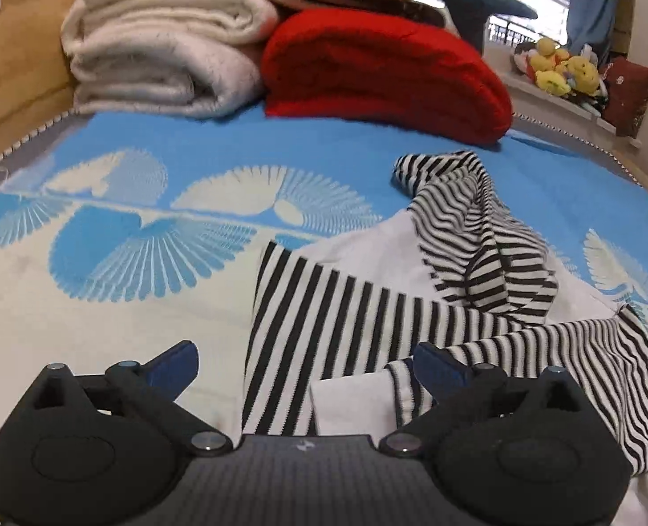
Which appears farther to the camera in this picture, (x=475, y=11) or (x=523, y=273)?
(x=475, y=11)

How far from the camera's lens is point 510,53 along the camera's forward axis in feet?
4.533

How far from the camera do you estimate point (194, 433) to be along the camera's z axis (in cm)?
6.1

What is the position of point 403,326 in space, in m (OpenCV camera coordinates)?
(0.064, 0.051, 0.260)

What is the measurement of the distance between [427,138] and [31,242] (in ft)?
2.480

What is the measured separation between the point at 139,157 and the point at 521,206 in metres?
0.673

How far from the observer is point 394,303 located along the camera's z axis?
274 mm

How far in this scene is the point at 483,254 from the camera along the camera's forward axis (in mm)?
310

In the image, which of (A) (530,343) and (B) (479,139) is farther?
(B) (479,139)

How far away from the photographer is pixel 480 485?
44 mm

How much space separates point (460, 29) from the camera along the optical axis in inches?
26.51

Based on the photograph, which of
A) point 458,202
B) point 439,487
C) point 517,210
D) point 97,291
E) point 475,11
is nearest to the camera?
point 439,487

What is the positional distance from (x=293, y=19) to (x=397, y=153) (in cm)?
38.6

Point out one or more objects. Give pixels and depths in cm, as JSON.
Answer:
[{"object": "small black-and-white striped garment", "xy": [362, 303], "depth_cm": 27.5}, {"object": "red folded blanket", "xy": [385, 69], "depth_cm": 57.5}]

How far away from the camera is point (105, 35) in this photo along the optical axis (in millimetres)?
547

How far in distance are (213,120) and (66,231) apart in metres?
0.415

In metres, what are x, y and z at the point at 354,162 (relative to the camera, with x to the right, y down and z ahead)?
(0.052, -0.167, 0.531)

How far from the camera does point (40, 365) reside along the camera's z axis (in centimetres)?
20.7
